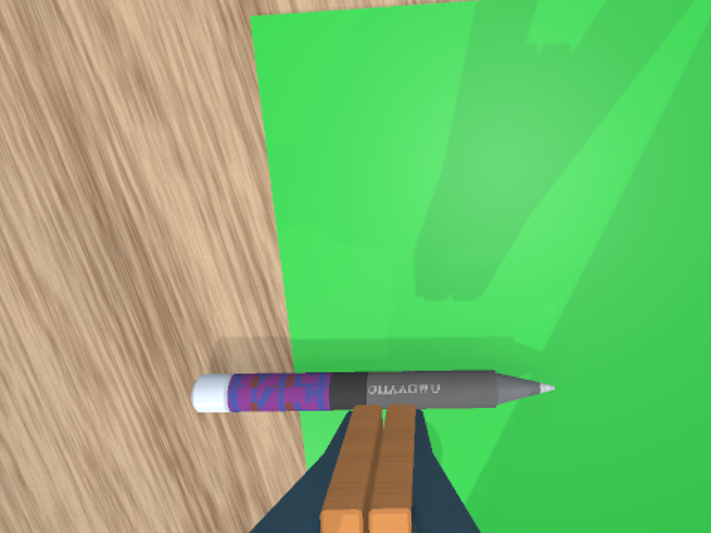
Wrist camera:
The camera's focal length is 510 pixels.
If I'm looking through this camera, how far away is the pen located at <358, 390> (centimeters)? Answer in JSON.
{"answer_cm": 13.9}

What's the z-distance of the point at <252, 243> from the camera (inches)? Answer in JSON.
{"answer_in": 5.7}

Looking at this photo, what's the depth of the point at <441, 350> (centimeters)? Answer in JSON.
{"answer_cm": 14.3}

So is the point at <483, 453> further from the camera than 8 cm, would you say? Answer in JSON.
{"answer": true}

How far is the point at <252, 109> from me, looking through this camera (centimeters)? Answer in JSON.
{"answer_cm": 13.7}

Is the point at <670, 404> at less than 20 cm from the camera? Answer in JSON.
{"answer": true}

